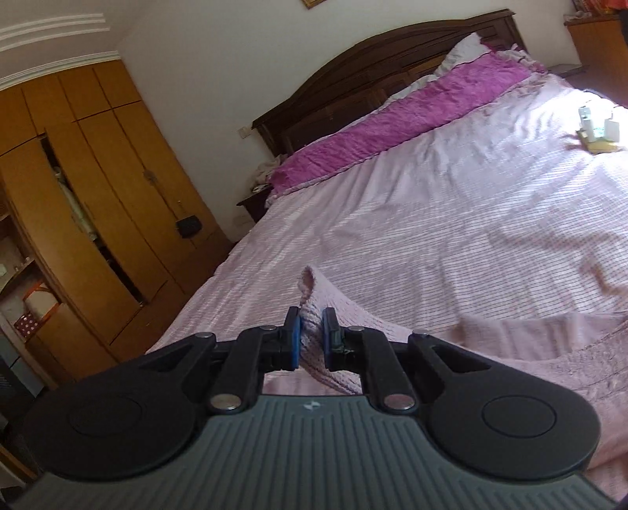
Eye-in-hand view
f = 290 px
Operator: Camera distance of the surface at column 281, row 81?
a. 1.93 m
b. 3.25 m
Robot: a
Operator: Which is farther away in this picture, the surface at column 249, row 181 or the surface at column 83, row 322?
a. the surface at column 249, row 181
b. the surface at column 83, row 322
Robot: a
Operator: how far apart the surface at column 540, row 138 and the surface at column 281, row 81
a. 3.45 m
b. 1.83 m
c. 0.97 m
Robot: b
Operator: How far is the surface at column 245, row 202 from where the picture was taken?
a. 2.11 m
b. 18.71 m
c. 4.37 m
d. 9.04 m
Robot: a
